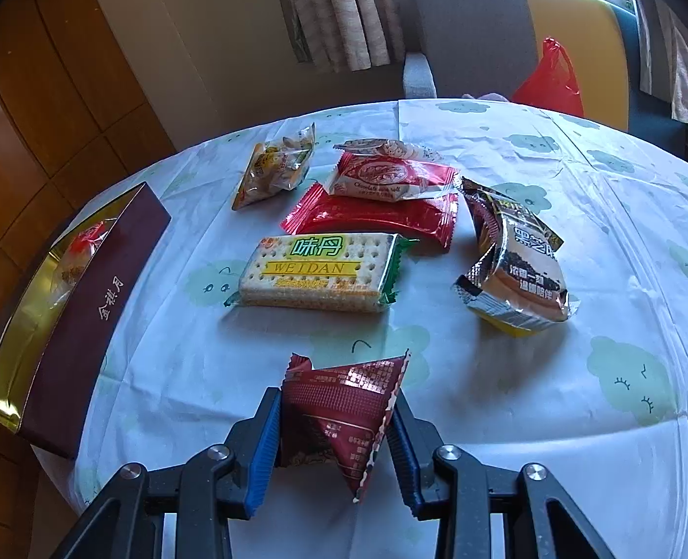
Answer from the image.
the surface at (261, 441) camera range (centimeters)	7.8
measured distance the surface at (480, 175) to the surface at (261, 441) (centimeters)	24.8
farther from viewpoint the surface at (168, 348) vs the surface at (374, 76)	surface at (374, 76)
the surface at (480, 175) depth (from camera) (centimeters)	22.7
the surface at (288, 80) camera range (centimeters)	115.1
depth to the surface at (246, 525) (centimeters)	9.5
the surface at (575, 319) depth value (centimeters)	12.8
